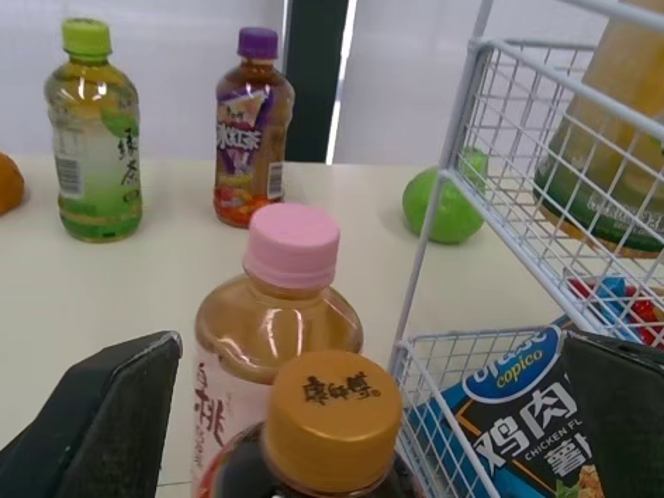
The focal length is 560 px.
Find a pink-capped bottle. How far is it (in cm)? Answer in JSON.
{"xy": [283, 317], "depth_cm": 18.2}
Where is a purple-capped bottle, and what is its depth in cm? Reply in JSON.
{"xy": [251, 127], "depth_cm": 43.4}
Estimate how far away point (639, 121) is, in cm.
14.1
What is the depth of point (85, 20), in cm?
37.4
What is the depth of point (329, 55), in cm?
67.8
